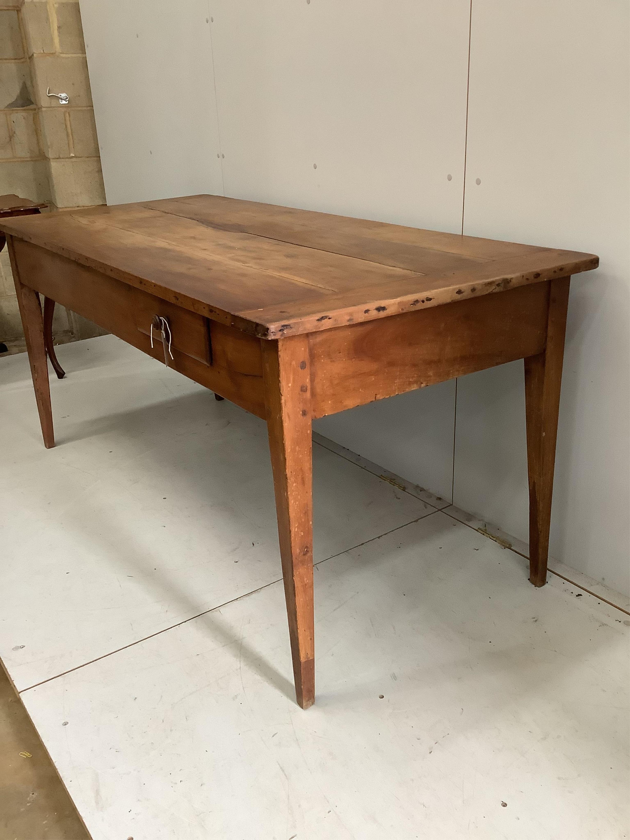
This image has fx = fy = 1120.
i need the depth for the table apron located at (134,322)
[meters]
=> 3.50 meters
